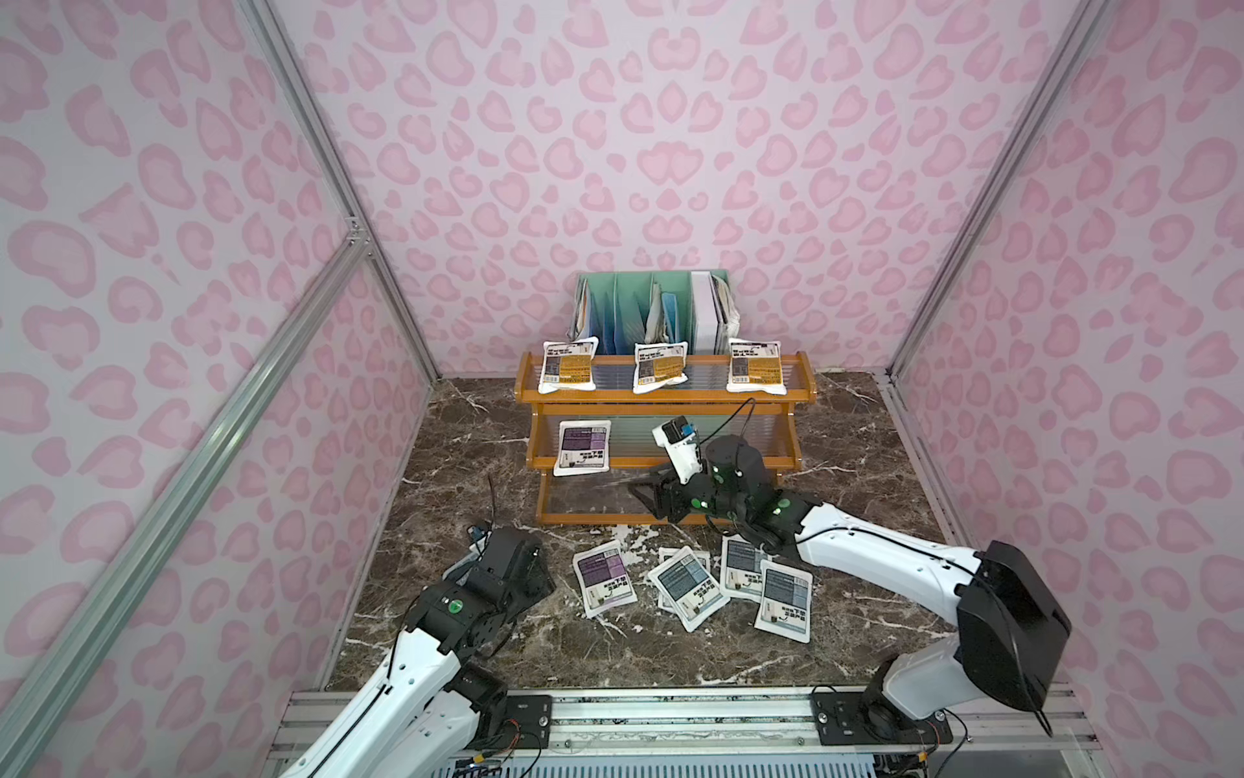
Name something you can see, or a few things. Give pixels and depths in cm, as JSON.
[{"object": "green file organizer", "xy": [698, 309], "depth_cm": 97.6}]
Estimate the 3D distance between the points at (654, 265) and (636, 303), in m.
0.089
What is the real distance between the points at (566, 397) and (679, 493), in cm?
24.7
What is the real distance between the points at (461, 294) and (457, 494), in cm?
45.0
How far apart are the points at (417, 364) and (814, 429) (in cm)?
97.5
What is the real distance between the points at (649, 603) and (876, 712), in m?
0.378
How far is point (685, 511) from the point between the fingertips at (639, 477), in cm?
10.4
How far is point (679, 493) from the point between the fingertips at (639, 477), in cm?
10.4
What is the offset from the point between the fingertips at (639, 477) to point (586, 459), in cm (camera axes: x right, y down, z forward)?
-9.4, -2.2, 7.8
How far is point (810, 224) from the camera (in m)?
0.984
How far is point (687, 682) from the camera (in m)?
0.790
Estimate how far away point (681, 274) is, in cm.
105.3
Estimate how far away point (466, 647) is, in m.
0.529
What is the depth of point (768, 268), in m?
1.060
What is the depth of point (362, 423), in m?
0.995
